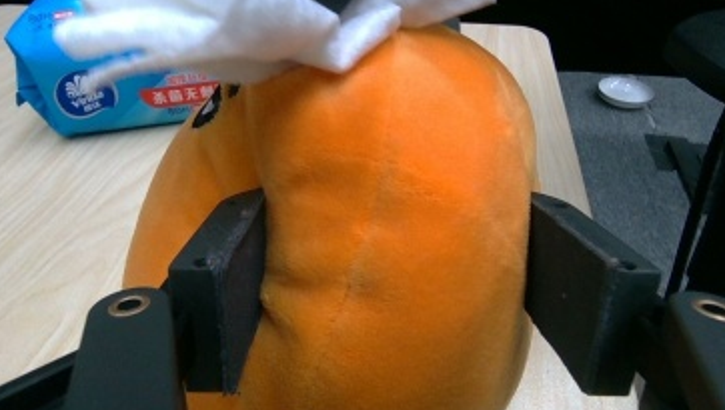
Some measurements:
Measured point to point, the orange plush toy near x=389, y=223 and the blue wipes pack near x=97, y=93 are 0.258 meters apart.
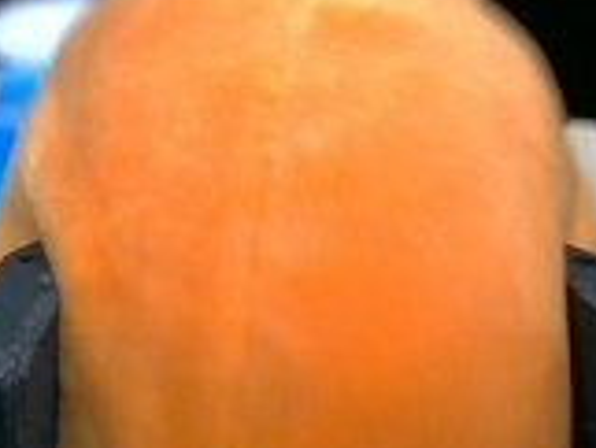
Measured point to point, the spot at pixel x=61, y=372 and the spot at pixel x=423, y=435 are 0.037 meters apart.
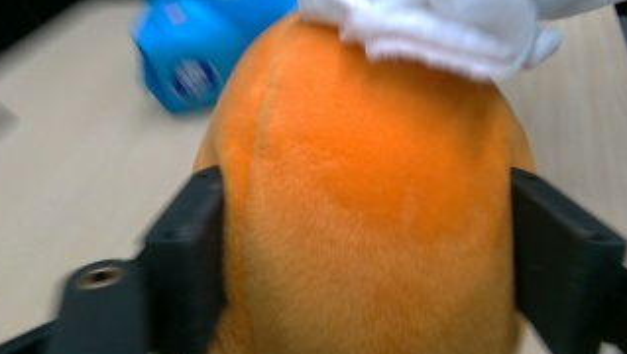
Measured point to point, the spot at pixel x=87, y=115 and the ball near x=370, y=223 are 0.364 meters apart.
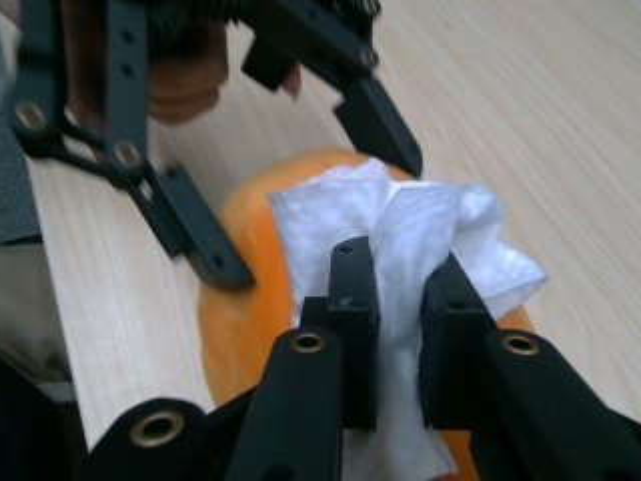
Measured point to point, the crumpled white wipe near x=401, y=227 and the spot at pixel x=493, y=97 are 0.303 meters apart.
